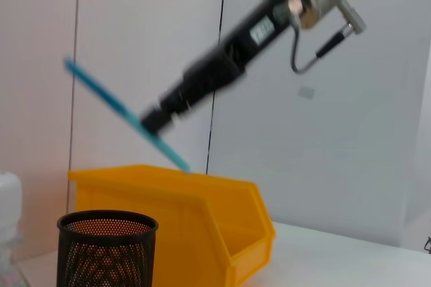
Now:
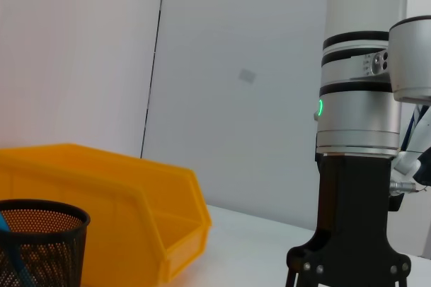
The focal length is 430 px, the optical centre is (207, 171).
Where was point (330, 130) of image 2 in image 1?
moved
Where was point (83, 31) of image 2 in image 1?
[149, 60]
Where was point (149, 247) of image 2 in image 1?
[214, 254]
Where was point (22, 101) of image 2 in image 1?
[98, 127]
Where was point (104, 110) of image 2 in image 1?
[171, 132]
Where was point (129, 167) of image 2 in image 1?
[195, 182]
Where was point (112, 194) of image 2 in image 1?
[179, 204]
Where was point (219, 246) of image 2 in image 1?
[286, 259]
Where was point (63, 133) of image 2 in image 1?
[134, 155]
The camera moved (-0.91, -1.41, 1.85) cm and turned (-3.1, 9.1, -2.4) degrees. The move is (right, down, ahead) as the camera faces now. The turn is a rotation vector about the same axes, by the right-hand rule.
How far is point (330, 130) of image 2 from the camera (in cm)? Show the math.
Same point in image 1: it moved, so can't triangulate
Depth ≈ 27.1 cm
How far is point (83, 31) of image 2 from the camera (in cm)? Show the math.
Same point in image 1: (149, 60)
Lens distortion: small
Corrected for the turn = (149, 60) rotated by (3.1, -9.1, 2.4) degrees = (81, 26)
Disparity in y = 26 − 31 = -5 px, too small to triangulate
Depth ≈ 64.7 cm
